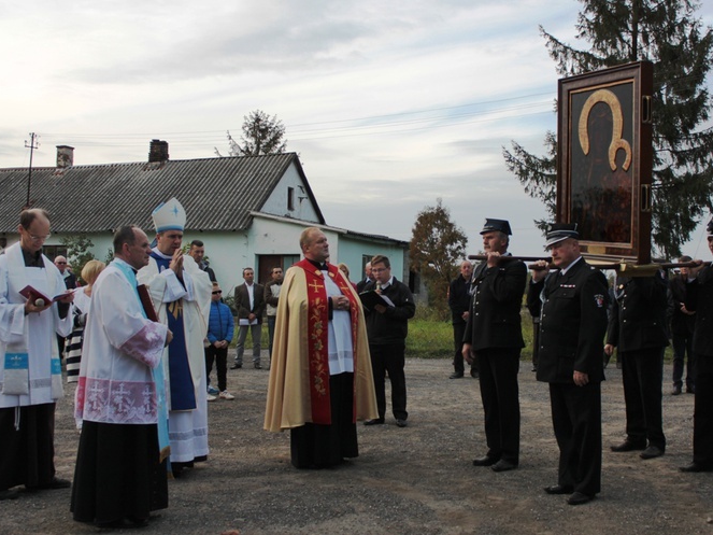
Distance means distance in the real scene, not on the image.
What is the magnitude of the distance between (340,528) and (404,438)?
3.34 metres

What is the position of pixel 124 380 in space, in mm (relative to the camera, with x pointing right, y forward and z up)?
(-1499, 5470, -729)

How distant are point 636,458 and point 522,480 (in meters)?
1.56

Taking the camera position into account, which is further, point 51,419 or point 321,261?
point 321,261

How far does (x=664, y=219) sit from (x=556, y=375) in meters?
21.4

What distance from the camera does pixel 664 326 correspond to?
8.08 meters

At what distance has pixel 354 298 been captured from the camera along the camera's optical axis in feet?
26.2

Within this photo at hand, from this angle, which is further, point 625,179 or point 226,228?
point 226,228

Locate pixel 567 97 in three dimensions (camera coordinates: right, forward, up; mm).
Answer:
(1773, 7119, 1429)

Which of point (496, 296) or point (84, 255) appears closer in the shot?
point (496, 296)

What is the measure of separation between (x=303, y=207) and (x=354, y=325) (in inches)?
1180

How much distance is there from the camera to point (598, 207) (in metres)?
6.74

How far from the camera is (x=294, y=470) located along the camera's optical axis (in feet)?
24.0

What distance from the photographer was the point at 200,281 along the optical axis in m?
7.31

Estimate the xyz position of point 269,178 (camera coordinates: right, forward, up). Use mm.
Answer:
(-3594, 34949, 3682)

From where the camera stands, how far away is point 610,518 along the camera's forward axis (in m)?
5.73

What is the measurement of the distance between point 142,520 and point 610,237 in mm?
4027

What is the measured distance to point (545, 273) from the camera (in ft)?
23.4

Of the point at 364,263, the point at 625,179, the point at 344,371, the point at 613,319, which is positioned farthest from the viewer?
the point at 364,263

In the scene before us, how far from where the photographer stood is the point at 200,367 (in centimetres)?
719

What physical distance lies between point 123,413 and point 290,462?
2.56m

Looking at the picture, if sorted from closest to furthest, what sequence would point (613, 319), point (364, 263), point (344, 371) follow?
point (344, 371), point (613, 319), point (364, 263)

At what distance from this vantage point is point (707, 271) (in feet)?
23.4
